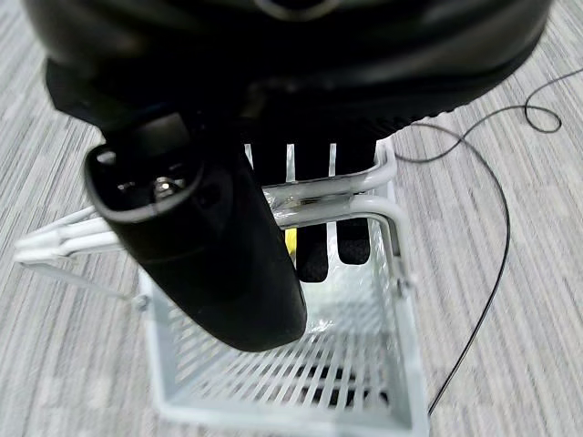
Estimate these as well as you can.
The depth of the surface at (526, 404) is 54.6 centimeters.
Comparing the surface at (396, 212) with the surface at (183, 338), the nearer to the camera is the surface at (396, 212).
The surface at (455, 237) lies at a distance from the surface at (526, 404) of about 37.0 centimeters.
